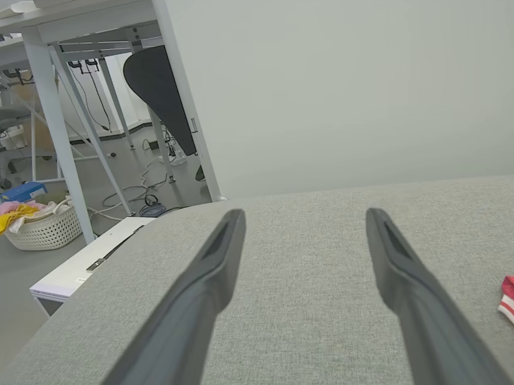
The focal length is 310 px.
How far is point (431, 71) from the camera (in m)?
0.608
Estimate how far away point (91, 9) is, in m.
0.669
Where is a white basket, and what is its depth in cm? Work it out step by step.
Location: (44, 234)
Edges: (38, 219), (52, 249)
Apparent size = √((52 − 38)² + (249 − 219)²) = 33 px
True size ≈ 13.8 cm
Distance from the camera = focal length × true size ÷ apparent size = 310 × 13.8 ÷ 33 = 129.6 cm
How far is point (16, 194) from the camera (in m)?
1.366
